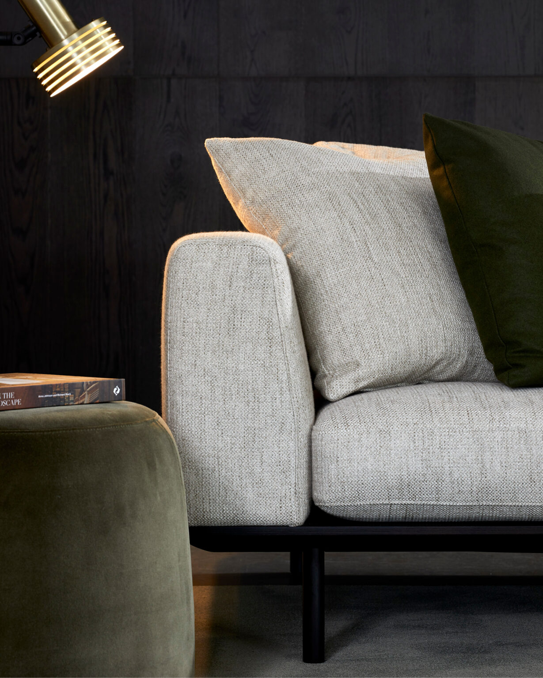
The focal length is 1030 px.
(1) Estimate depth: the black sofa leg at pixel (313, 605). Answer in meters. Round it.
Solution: Depth: 1.5 m.
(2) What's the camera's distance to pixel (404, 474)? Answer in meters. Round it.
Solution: Maybe 1.4 m.
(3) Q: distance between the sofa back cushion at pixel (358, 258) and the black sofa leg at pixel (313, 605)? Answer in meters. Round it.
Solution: Roughly 0.5 m.
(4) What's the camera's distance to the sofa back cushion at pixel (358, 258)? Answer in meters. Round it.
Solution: Around 1.5 m.
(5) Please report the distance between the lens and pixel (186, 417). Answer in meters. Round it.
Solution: About 1.4 m from the camera.
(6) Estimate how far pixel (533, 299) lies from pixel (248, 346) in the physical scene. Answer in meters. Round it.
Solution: Straight line: 0.4 m.
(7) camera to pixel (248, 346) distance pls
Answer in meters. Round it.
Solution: I'd estimate 1.4 m.
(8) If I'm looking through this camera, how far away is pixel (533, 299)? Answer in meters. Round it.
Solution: Somewhere near 1.5 m.
